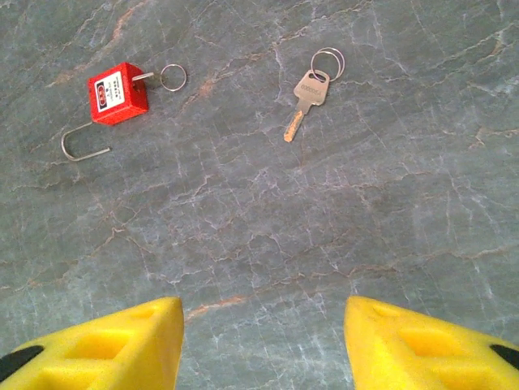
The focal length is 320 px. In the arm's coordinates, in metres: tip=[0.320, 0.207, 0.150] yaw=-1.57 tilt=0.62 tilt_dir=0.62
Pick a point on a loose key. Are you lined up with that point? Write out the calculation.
Loose key: at (308, 97)
Spot straight below the gripper: (337, 251)
Error right in the picture ~ -0.018 m
Error up in the picture ~ 0.106 m
Picture right, in the arm's axes = (cos(yaw), sin(yaw)) = (cos(-1.57), sin(-1.57)) = (0.001, -1.000)
Picture up, in the arm's axes = (-sin(yaw), cos(yaw)) = (1.000, 0.001)
Move = error right * picture right + error up * picture up = -0.018 * (0.001, -1.000) + 0.106 * (1.000, 0.001) = (0.106, 0.018) m
New position = tip + move = (0.320, 0.207) + (0.106, 0.018) = (0.426, 0.225) m
Distance to move = sqrt(0.106**2 + 0.018**2) = 0.108 m
Lined up (within 0.02 m)? 0.108 >= 0.02, so no
